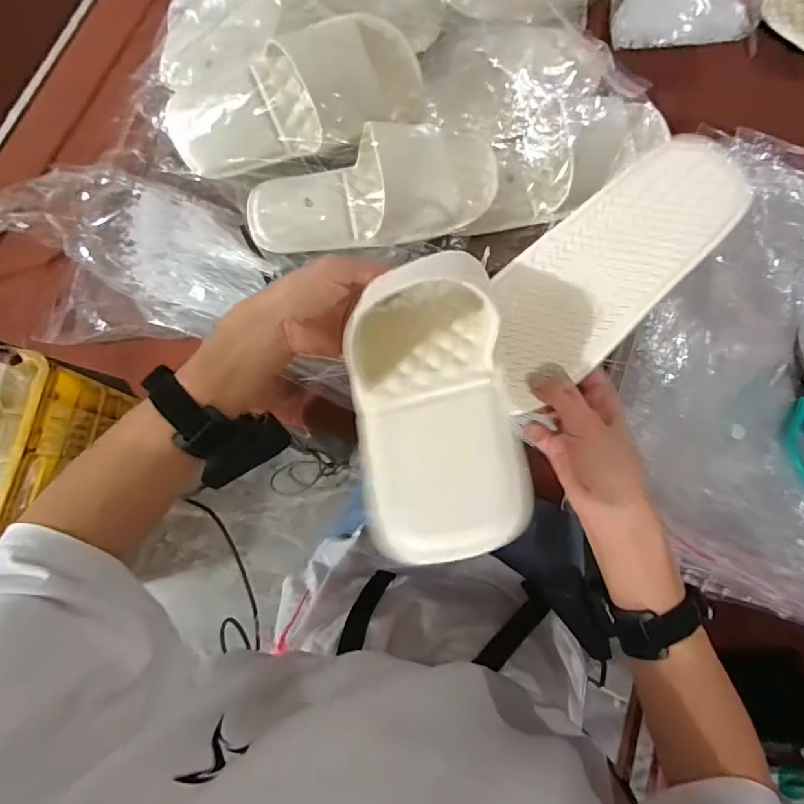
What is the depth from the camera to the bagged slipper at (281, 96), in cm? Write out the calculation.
Opposite edges: (172, 143), (414, 51)
Physical size across the line of sight ~ 23.6 cm
Size in the image = sqrt((414 - 172)**2 + (143 - 51)**2) = 259 px
Focal length ~ 490 px
Depth = focal length * physical size / size in the image = 490 * 23.6 / 259 = 44.6 cm
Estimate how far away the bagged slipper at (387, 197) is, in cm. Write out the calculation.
Opposite edges: (247, 197), (497, 175)
Physical size across the line of sight ~ 23.0 cm
Size in the image = sqrt((497 - 247)**2 + (197 - 175)**2) = 251 px
Depth = focal length * physical size / size in the image = 490 * 23.0 / 251 = 44.9 cm
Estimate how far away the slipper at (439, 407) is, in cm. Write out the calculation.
Opposite edges: (407, 263), (464, 560)
Physical size across the line of sight ~ 18.0 cm
Size in the image = sqrt((464 - 407)**2 + (560 - 263)**2) = 302 px
Depth = focal length * physical size / size in the image = 490 * 18.0 / 302 = 29.2 cm
